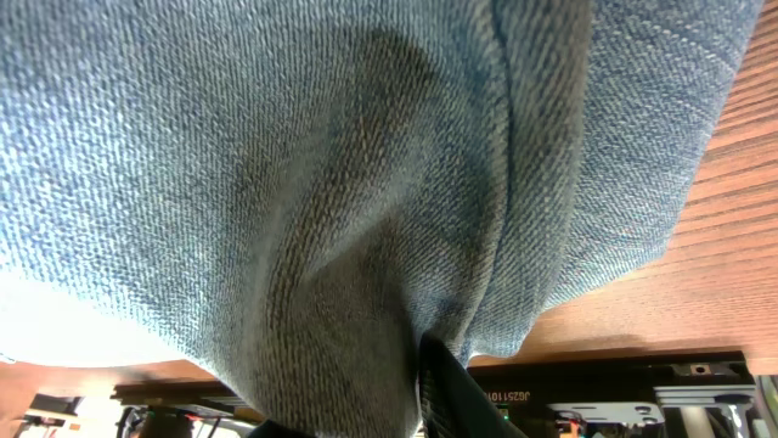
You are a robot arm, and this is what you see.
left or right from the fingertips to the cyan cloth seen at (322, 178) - Left
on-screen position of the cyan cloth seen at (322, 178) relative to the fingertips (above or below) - Above
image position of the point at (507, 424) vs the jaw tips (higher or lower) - Lower
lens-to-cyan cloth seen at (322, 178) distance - 3.1 inches
